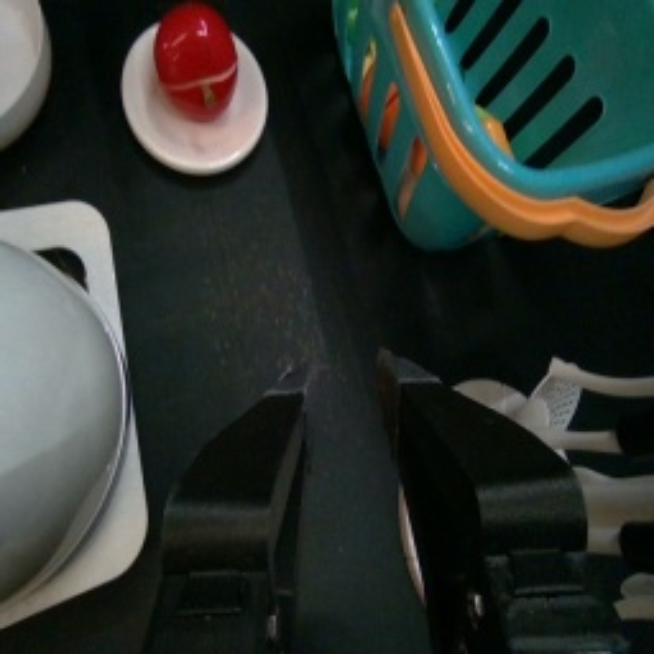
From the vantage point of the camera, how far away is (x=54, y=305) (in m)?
0.169

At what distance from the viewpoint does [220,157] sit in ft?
0.893

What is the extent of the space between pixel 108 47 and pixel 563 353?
377 millimetres

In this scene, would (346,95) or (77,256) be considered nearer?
(77,256)

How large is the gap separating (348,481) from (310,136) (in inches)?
7.48

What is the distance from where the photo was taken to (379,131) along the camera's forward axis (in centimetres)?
26.8

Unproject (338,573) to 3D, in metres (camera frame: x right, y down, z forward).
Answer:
(0.005, 0.106, 0.228)

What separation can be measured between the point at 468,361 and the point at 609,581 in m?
0.143

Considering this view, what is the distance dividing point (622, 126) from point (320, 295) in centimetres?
19.9

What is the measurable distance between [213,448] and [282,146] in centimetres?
23.9

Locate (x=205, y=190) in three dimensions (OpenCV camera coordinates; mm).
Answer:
(-83, -68, 270)

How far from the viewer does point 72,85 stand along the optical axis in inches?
10.47

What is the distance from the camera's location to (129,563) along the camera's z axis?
191mm

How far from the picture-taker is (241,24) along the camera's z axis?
31.6cm

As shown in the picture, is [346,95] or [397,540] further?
[346,95]

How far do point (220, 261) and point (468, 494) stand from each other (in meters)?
0.215

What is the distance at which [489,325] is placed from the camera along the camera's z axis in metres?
0.299

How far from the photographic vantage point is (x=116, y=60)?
0.916 ft

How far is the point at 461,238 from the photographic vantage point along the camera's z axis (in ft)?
0.839

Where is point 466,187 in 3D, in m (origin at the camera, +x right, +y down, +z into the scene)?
(0.061, -0.045, 0.176)
